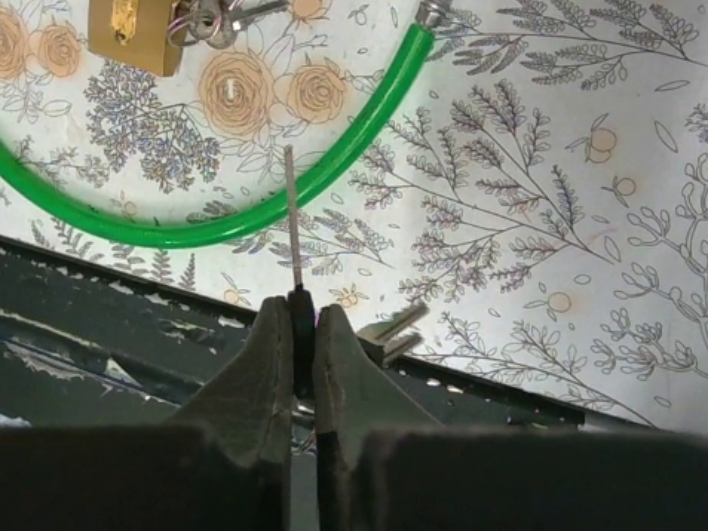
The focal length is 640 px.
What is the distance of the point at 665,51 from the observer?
237 millimetres

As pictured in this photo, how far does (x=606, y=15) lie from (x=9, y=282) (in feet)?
1.164

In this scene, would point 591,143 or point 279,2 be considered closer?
point 591,143

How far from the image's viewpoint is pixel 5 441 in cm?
3.3

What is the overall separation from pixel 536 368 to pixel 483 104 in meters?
0.117

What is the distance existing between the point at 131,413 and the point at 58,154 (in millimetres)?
156

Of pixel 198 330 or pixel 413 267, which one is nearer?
pixel 413 267

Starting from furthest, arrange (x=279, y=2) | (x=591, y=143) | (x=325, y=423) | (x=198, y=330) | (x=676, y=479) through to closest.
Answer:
1. (x=198, y=330)
2. (x=279, y=2)
3. (x=591, y=143)
4. (x=325, y=423)
5. (x=676, y=479)

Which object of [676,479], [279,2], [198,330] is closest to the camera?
[676,479]

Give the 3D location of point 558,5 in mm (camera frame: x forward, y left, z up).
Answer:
(243, -77, 98)

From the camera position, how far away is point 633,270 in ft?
0.868

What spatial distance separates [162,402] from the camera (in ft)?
1.206

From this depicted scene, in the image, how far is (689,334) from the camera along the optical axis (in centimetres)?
26.5

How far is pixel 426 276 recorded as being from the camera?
0.294 meters

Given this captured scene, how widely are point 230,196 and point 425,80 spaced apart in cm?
11.1

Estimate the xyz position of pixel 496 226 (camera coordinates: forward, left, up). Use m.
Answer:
(0.276, -0.060, 0.017)

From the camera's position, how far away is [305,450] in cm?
9.5

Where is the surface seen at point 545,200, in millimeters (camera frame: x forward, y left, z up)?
(267, -78, 27)

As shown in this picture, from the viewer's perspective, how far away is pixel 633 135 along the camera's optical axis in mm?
249

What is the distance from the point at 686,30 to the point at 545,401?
161 millimetres

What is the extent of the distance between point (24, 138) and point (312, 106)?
17.7 centimetres

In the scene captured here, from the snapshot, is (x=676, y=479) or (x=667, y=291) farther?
(x=667, y=291)

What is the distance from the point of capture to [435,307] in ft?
0.975
